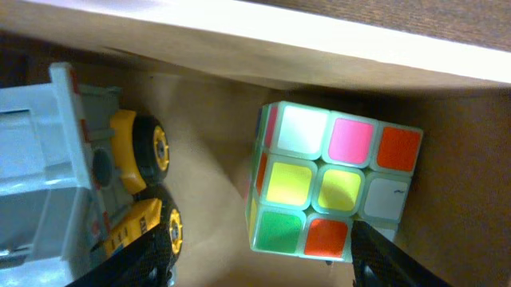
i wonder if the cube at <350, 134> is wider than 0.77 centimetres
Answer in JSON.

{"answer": true}

